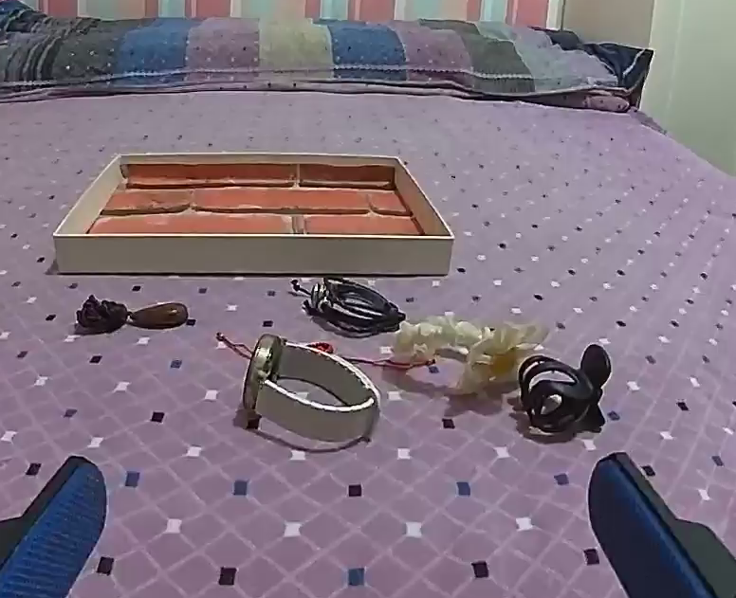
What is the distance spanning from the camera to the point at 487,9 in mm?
1788

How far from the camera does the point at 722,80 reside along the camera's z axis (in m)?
1.341

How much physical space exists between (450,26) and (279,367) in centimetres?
145.4

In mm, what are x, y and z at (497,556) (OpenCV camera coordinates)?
(58, 114, 239)

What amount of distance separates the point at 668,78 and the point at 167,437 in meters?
1.535

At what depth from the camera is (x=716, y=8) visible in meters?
1.243

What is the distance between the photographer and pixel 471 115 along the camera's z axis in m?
1.115

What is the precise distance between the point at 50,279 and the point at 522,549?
40.0cm

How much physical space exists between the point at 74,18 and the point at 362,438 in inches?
71.11

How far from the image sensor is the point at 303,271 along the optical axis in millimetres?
474

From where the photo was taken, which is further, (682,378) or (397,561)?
(682,378)

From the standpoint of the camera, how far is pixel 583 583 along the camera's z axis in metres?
0.225

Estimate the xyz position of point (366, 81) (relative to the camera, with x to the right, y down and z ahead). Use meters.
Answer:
(0.000, -0.486, 1.253)

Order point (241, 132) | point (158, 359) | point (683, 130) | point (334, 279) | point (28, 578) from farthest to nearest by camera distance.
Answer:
point (683, 130) → point (241, 132) → point (334, 279) → point (158, 359) → point (28, 578)

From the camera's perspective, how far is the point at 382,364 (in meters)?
0.369

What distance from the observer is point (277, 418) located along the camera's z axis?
296 millimetres

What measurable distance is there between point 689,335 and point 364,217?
0.334m

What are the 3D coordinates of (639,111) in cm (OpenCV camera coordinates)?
(71.7, -48.9, 136.9)

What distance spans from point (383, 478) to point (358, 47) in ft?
3.866

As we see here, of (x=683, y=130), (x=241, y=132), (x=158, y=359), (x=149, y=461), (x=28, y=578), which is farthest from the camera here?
(x=683, y=130)

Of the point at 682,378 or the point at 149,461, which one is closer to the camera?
the point at 149,461

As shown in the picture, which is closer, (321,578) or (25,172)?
(321,578)

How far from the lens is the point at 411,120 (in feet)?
3.376
